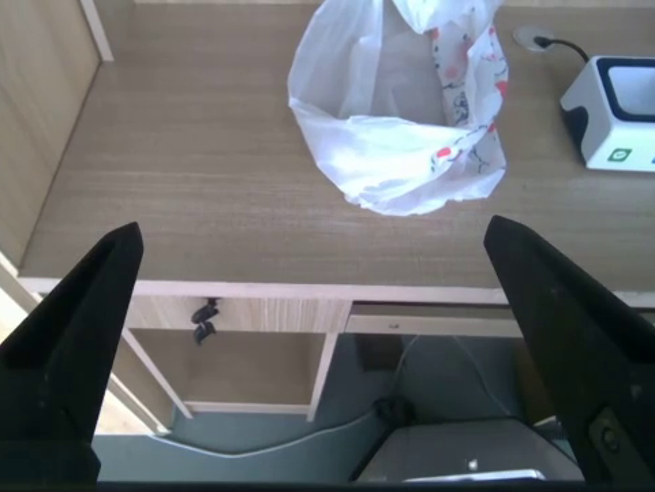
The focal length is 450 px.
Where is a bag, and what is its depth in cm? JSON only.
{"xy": [399, 74], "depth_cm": 56.7}
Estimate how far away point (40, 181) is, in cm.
45.4
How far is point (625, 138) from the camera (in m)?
0.459
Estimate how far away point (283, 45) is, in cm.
62.2
